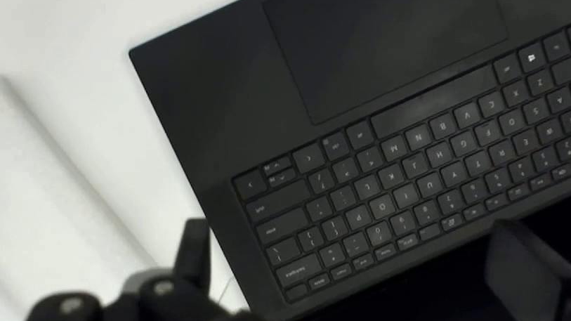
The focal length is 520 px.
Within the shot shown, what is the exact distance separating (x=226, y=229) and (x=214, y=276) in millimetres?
39

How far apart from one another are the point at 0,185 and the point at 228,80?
171 millimetres

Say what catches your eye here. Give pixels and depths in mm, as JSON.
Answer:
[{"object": "keyboard", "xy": [437, 161], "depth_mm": 383}]

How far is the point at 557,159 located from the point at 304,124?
189 mm

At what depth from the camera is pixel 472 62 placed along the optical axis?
1.223ft

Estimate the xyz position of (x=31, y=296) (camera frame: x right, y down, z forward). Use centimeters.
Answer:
(-18.0, 9.6, 35.2)

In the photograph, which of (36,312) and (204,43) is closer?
(36,312)

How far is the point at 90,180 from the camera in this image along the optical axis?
1.157 feet

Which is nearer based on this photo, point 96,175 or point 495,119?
point 96,175

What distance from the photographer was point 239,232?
371mm

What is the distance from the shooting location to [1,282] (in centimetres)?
34.8

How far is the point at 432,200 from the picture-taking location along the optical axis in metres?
0.387

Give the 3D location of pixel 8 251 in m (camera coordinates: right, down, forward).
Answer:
(-0.194, 0.064, 0.346)

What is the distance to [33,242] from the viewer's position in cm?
34.7

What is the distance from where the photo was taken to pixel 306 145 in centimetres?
36.9

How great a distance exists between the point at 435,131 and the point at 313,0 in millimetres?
127

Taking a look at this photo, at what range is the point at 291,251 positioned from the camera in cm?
37.9

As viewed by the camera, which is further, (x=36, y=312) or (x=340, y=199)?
(x=340, y=199)
